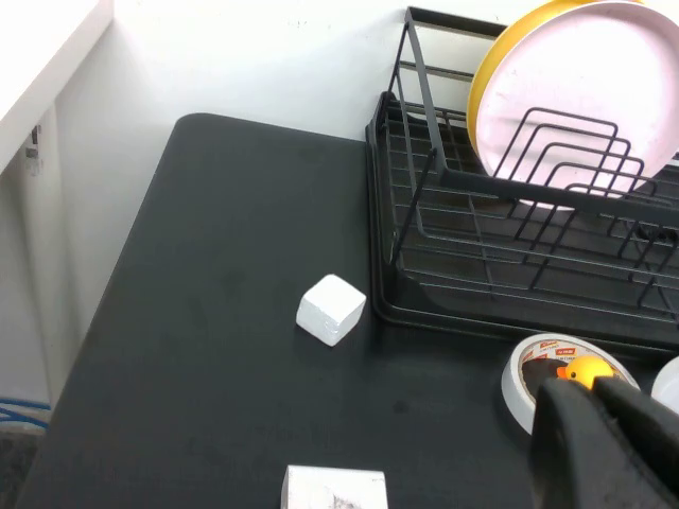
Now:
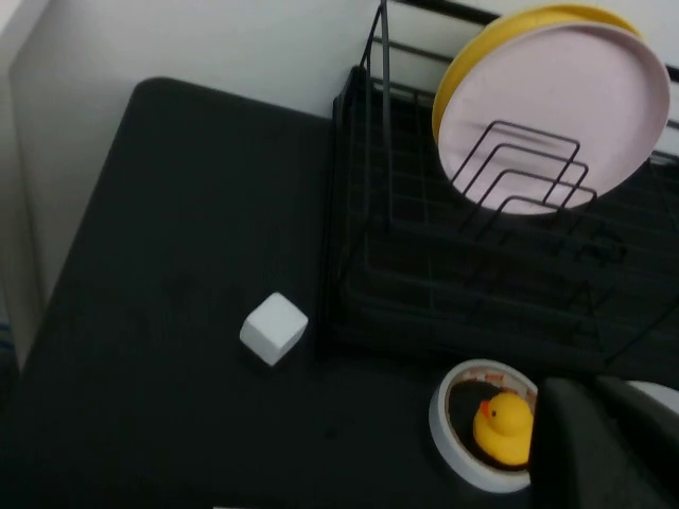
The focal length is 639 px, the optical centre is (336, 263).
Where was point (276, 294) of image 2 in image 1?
[330, 275]
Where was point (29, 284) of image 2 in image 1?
[67, 346]
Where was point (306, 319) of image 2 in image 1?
[363, 297]
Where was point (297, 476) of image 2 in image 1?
[370, 449]
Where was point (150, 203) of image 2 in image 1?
[197, 209]
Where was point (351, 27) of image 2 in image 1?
[378, 51]
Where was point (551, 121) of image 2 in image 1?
[585, 109]
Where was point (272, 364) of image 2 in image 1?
[332, 344]
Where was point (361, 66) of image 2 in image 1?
[389, 90]
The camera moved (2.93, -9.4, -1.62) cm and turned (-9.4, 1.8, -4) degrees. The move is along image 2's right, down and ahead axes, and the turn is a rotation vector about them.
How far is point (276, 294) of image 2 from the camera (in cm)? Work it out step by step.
Match in image 1: (330, 275)
Lens distortion: small
With the camera's turn undone = (330, 275) rotated by (9.4, -1.8, 4) degrees = (313, 168)
Disparity in y = 168 - 294 = -126 px
Pixels from centre = 168 - 263 = -95 px
Depth = (focal length × move down - pixels from centre × move ahead) / disparity = (639 × (-9.4) - (-95) × (-1.62)) / (-126) = (-6006.6 - 153.9) / (-126) = -6160.5 / (-126) = 48.9 cm
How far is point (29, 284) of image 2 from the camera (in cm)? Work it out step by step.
Match in image 1: (67, 346)
Lens distortion: small
With the camera's turn undone = (67, 346) rotated by (9.4, -1.8, 4) degrees = (43, 221)
Disparity in y = 221 - 284 = -63 px
Pixels from centre = 221 - 263 = -42 px
Depth = (focal length × move down - pixels from centre × move ahead) / disparity = (639 × (-9.4) - (-42) × (-1.62)) / (-63) = (-6006.6 - 68.04) / (-63) = -6074.64 / (-63) = 96.4 cm
